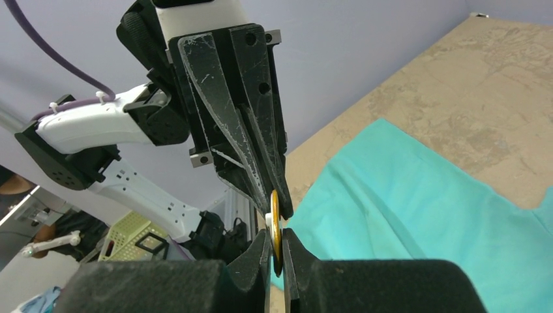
[request] Distance of the surface at 76,41 from the lens? A rough figure will do. Spell it out.
[reply] sixty-two centimetres
[request] Which of these is closer to the viewer: the surface at 151,212 or the surface at 51,267?
[reply] the surface at 151,212
[request] how far is it the surface at 51,267 to the surface at 295,200
A rough figure will do. Spell it out.
[reply] one hundred seventy-three centimetres
[request] Depth to the surface at 284,80, please. A rough figure will do. Spell it out.
[reply] seventy-four centimetres
[request] I want to know how far the surface at 352,17 is from the camera. A rough figure will do. Spell it out.
[reply] sixty-eight centimetres
[request] Depth estimate for the surface at 525,212, please. A rough figure will do. Spell it out.
[reply] thirty-four centimetres
[request] The surface at 295,200 is how far from the camera? A rough figure will do. Spell it out.
[reply] sixty-six centimetres
